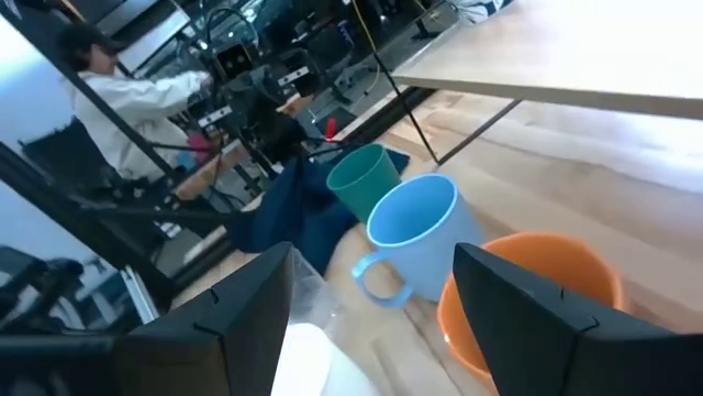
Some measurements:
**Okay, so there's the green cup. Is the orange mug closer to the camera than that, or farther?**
closer

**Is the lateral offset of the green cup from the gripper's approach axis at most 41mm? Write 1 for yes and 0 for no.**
0

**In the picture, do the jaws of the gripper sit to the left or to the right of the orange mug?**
left

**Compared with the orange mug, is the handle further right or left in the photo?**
left

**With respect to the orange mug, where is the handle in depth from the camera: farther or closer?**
farther

